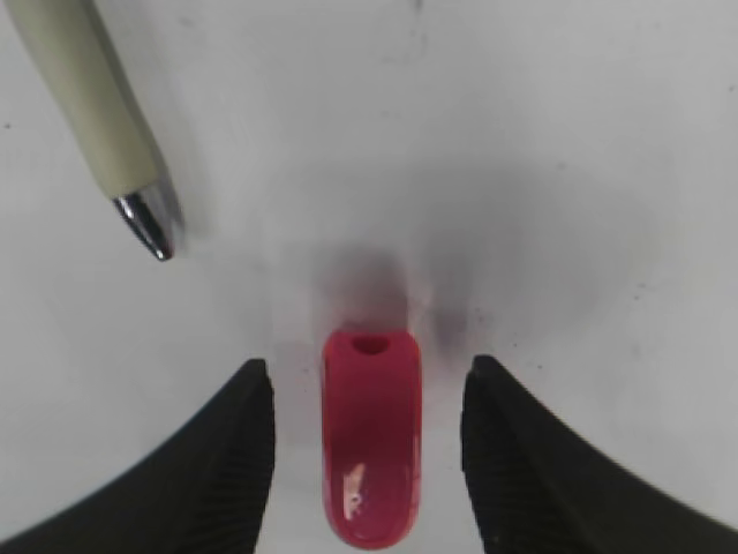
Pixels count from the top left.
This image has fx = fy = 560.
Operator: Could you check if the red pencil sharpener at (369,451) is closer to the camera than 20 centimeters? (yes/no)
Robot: yes
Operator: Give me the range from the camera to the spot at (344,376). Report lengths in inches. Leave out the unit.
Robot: 4.3
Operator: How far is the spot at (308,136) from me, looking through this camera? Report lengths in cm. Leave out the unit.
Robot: 11.6
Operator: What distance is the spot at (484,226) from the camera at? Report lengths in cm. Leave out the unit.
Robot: 12.4
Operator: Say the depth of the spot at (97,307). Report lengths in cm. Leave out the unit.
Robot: 13.0
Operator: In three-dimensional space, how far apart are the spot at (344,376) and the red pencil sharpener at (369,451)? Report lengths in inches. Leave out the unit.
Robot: 0.6
